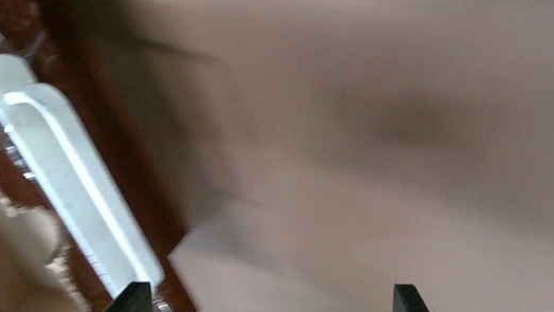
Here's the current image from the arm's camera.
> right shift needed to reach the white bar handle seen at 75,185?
No.
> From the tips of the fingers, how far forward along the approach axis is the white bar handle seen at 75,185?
About 11.5 cm.
